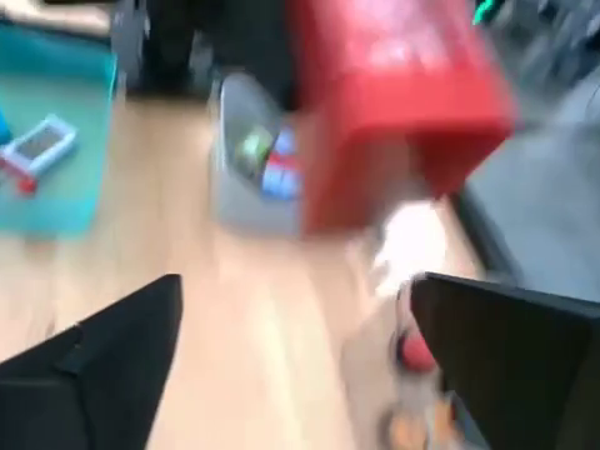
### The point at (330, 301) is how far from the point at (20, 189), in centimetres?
30.6

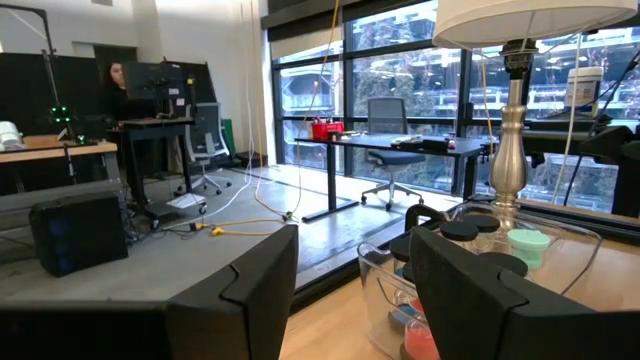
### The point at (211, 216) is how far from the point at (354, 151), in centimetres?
206.4

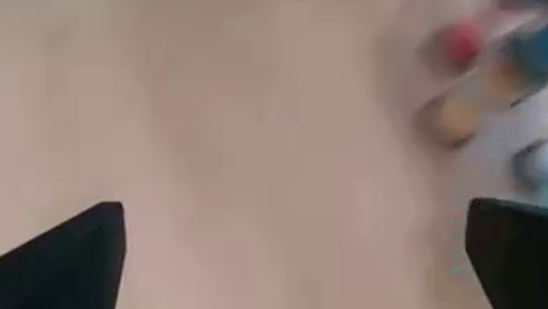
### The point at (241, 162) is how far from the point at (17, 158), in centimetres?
14.6

